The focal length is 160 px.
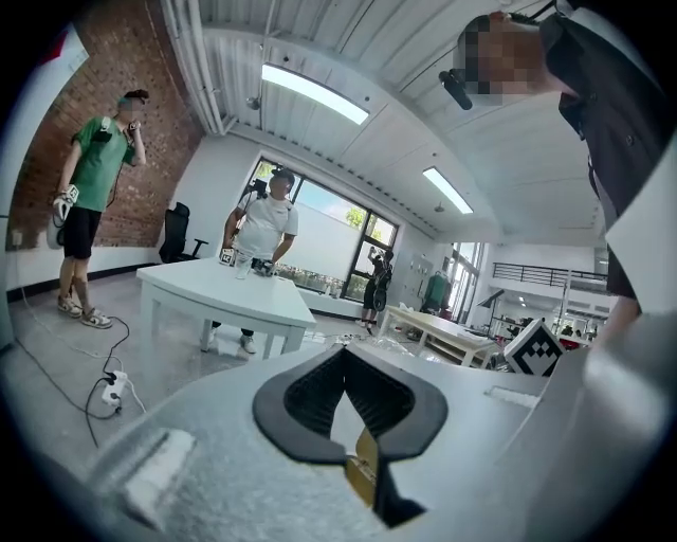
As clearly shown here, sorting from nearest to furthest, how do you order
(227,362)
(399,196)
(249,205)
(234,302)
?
(234,302) → (227,362) → (249,205) → (399,196)

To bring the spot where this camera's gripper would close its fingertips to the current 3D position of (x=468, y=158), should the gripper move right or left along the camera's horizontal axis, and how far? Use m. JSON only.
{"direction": "right", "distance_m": 1.665}

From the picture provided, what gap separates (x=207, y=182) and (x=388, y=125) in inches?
112.21

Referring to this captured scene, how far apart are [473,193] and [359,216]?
7.516ft

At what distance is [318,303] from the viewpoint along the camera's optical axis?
2.984 m

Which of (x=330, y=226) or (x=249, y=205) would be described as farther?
(x=330, y=226)

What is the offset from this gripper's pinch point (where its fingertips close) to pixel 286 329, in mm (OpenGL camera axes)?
(-178, -147, -352)

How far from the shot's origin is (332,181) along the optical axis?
2.867 metres

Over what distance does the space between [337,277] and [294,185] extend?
2080 mm

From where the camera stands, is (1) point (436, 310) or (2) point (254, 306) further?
(1) point (436, 310)

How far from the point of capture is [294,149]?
2.418m

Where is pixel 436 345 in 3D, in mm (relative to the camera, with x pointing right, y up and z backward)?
(1931, -1625, -2745)

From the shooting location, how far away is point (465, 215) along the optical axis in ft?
9.021

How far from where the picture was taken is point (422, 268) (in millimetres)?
3407

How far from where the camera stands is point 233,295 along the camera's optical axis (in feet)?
1.493

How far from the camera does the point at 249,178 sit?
2.415m

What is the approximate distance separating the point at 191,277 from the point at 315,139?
2.715 meters

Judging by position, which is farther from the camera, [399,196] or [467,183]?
[399,196]

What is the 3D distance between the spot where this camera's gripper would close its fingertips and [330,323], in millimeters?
2828

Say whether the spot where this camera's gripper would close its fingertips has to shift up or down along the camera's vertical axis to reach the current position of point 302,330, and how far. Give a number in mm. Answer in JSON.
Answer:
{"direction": "down", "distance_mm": 155}

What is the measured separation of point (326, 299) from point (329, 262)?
2.546 feet

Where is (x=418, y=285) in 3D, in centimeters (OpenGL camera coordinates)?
(177.0, -45.5, -341.4)

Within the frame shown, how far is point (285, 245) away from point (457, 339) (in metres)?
1.538

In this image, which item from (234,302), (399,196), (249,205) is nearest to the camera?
(234,302)

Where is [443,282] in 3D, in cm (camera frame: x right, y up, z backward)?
(283.8, -46.3, -394.3)

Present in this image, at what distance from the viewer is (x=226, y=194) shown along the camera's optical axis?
2202 mm

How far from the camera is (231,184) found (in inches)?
86.81
